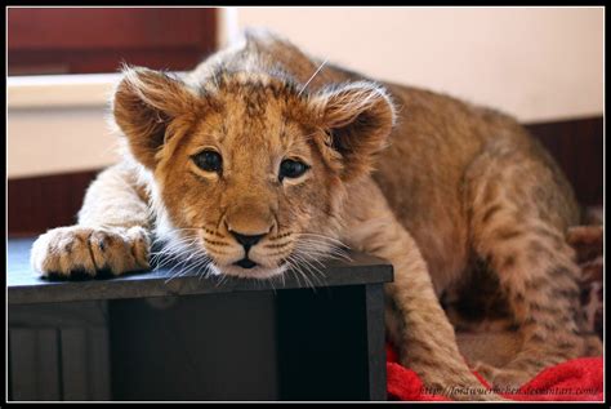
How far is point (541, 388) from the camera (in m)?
1.299
